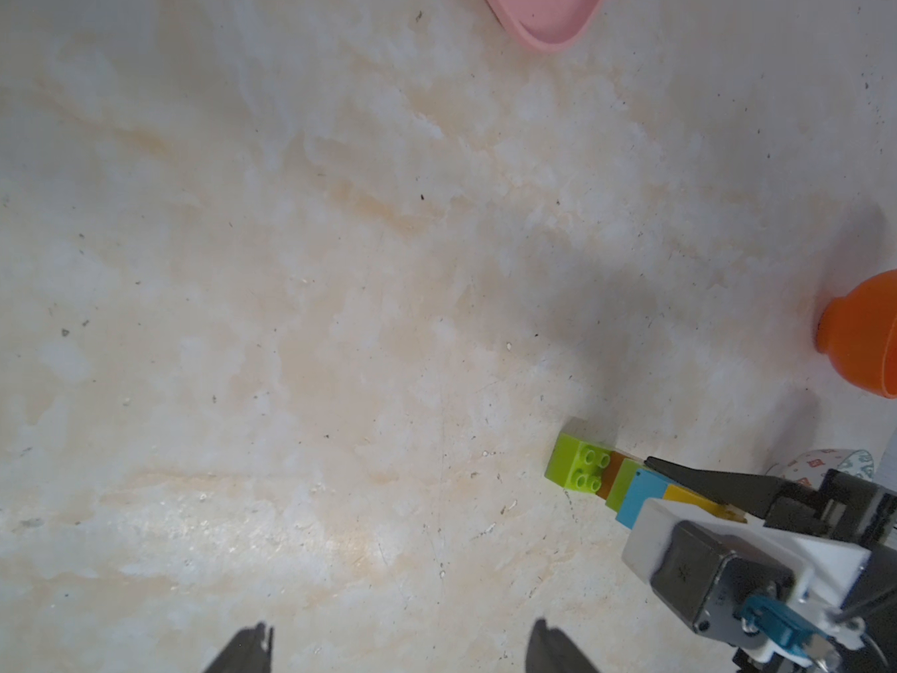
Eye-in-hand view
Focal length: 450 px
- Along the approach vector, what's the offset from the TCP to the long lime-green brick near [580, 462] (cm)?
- 17.9 centimeters.
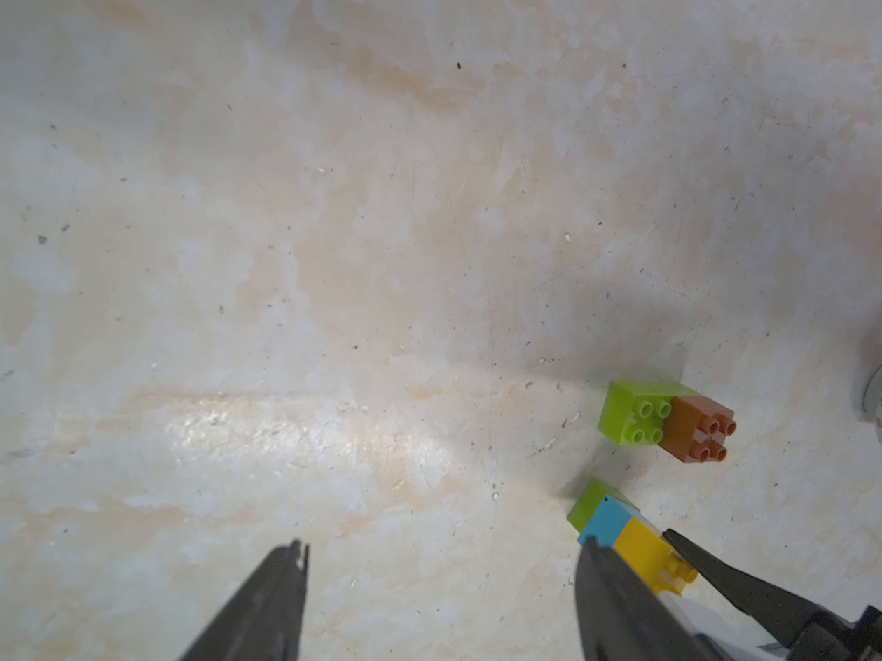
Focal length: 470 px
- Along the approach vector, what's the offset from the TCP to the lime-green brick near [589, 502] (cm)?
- 14.4 centimeters.
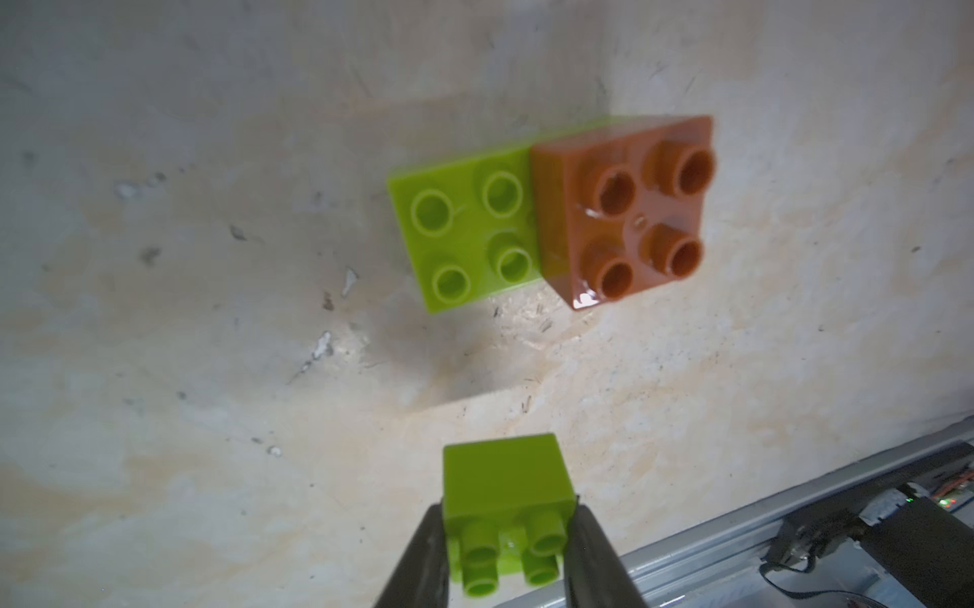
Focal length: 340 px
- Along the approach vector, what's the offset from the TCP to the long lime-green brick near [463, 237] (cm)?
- 1.7 centimeters.
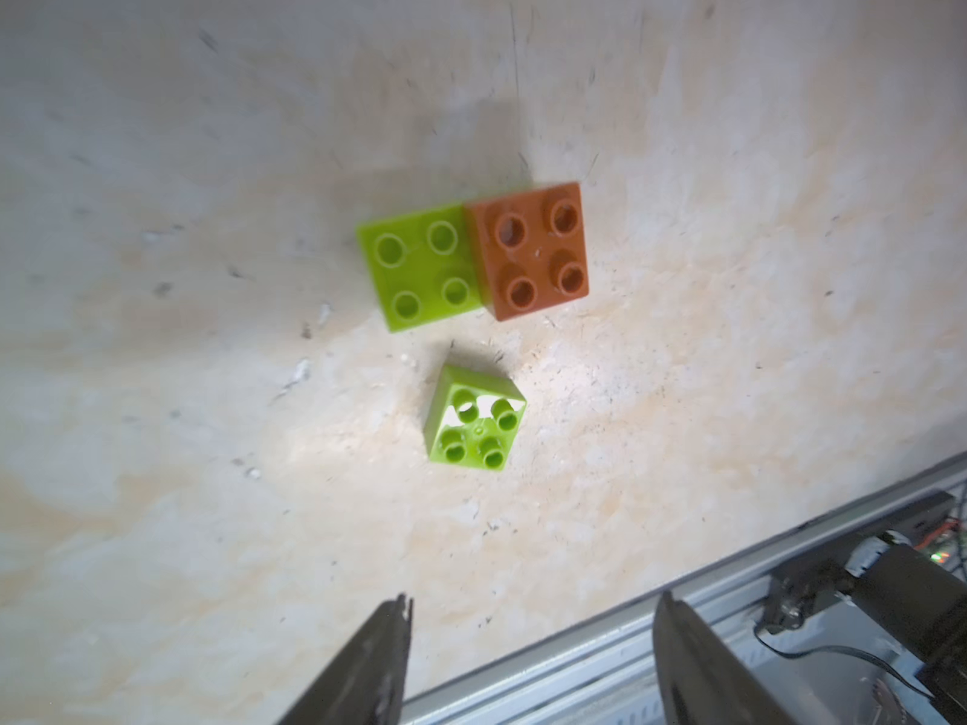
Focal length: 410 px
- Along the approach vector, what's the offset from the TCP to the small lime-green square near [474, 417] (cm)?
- 6.7 centimeters.
